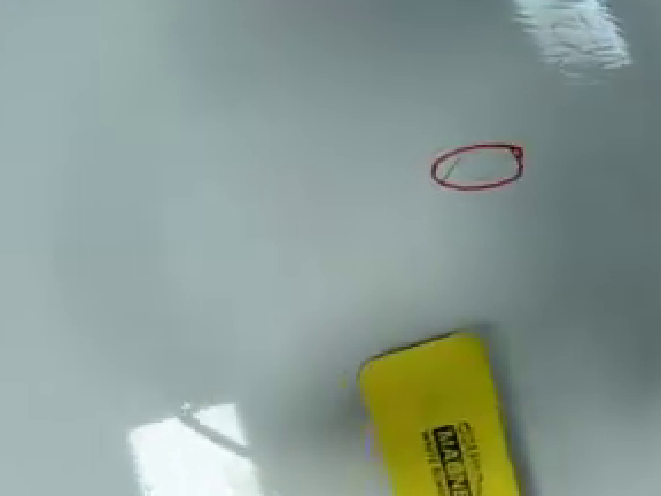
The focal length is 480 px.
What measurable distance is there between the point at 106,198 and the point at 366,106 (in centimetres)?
13.5

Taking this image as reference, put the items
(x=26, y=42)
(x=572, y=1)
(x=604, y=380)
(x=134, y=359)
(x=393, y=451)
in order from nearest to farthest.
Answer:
(x=393, y=451) → (x=604, y=380) → (x=134, y=359) → (x=572, y=1) → (x=26, y=42)

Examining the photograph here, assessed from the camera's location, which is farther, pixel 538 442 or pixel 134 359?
pixel 134 359

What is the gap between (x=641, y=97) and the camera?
219mm

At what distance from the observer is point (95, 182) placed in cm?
23.2

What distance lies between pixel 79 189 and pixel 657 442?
12.56 inches

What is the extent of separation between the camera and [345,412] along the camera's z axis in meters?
0.197

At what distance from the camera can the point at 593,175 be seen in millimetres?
211

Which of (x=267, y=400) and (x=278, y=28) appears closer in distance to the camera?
(x=267, y=400)

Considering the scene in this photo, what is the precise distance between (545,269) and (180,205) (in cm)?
17.1

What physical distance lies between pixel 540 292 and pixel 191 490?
183 millimetres

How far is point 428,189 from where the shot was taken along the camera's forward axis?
215 mm

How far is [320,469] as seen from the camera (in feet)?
0.631

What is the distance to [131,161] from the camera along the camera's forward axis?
232mm

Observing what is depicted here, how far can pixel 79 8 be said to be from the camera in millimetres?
264

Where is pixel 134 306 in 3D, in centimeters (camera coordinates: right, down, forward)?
(-9.3, 2.4, 21.6)

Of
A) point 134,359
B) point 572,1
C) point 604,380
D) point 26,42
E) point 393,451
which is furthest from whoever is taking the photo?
point 26,42

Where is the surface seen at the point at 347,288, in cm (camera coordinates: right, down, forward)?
(0.7, 1.7, 20.9)

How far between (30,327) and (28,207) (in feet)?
0.219

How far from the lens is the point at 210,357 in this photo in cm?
20.7

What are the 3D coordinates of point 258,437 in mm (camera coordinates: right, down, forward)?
(-32, 81, 198)

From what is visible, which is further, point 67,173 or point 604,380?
point 67,173

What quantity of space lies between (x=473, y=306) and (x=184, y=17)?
0.222 metres
